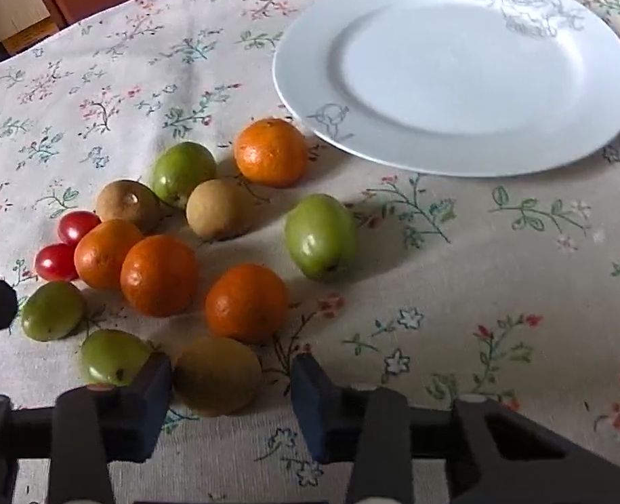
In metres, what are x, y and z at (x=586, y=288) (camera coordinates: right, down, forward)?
(0.106, 0.014, 0.171)

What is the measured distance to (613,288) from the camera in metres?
0.167

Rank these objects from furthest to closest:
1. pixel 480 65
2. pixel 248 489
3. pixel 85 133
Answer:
pixel 85 133 > pixel 480 65 > pixel 248 489

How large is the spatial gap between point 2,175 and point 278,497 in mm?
283

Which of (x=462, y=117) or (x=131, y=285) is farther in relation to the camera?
(x=462, y=117)

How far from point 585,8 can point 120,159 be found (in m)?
0.303

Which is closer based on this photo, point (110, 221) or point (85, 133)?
point (110, 221)

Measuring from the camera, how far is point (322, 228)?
0.602ft

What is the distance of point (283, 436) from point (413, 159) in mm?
122

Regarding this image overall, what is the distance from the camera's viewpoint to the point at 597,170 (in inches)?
7.92

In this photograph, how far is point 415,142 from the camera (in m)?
0.219

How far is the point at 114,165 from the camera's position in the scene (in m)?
0.272

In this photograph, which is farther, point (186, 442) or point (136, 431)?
point (186, 442)

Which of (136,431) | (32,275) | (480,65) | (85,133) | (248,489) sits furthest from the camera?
(85,133)

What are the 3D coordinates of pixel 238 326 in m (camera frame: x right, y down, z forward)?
(-0.024, 0.026, 0.170)

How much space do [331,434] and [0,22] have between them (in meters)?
0.623

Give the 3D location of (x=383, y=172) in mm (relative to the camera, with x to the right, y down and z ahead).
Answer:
(33, -35, 222)

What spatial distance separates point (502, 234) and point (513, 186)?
1.07 inches

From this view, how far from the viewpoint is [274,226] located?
0.217 meters

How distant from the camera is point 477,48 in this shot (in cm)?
26.5

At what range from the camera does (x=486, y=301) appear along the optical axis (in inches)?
6.98

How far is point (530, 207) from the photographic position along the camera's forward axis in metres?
0.198

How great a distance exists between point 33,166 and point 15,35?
0.354 metres
